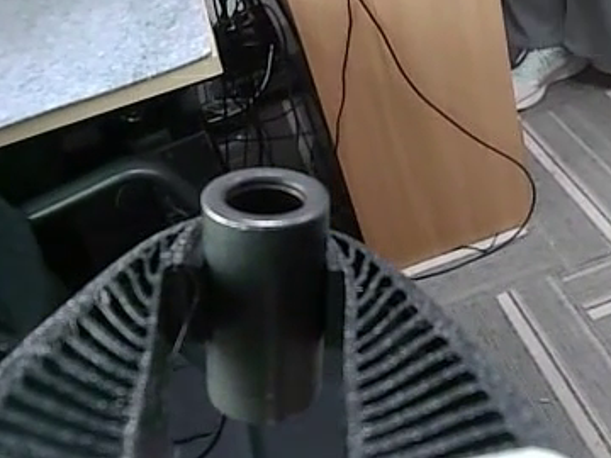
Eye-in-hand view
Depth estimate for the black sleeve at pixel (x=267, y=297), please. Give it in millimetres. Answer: About 122 mm.
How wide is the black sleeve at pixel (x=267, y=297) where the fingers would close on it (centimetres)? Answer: My estimate is 2.1 cm.
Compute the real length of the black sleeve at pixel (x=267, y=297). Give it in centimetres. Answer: I'd guess 4.4 cm.
